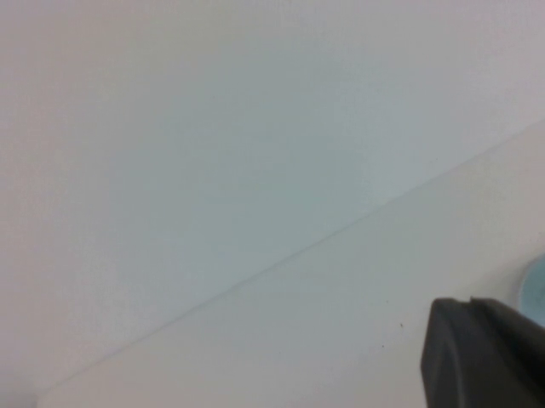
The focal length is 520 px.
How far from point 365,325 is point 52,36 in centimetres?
38.8

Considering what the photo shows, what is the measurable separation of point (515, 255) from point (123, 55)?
414 mm

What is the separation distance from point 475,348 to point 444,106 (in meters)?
0.56

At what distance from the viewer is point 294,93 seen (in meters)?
0.53

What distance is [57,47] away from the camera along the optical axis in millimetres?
437

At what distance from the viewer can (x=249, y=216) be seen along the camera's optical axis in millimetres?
584

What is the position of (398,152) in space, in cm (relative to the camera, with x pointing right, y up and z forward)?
(14.7, 6.7, 61.3)

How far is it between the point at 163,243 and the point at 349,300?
0.691 ft

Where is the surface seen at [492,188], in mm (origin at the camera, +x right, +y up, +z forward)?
(255, 24, 611)

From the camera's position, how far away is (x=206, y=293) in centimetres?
61.7

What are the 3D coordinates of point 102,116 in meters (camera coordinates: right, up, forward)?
(-0.157, 0.085, 0.475)

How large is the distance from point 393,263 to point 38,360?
41.1cm

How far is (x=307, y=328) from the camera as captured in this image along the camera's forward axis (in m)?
0.55

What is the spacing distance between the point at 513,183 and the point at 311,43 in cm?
29.0

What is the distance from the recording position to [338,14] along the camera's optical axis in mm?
505

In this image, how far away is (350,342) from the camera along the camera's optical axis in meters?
0.51

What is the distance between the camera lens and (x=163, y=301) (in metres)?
0.60

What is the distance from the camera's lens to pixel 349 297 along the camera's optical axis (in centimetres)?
55.9
